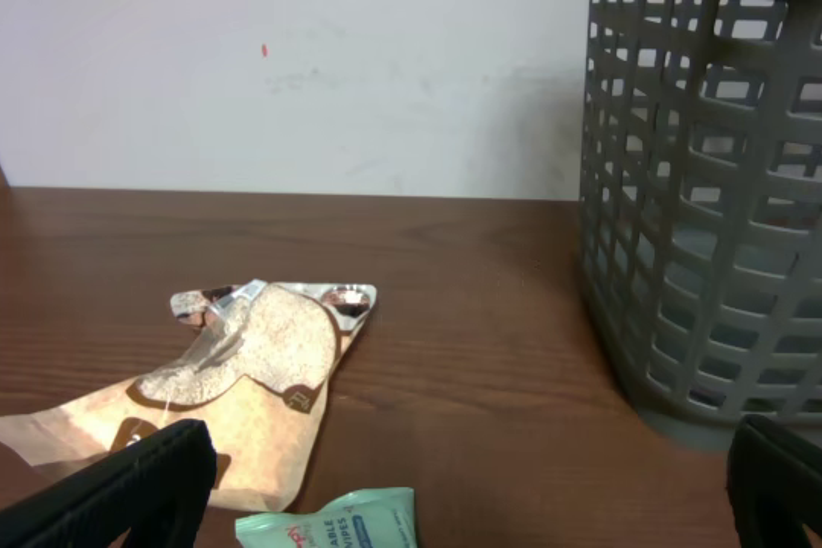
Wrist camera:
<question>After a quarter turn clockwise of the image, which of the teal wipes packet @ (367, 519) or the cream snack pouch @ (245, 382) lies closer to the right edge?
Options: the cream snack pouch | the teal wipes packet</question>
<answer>the cream snack pouch</answer>
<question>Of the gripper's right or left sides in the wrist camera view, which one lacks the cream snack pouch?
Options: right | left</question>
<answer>right</answer>
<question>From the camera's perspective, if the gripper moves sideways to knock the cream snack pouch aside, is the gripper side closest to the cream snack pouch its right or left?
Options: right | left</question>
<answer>left</answer>
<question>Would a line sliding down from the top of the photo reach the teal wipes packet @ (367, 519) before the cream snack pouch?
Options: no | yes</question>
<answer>no</answer>
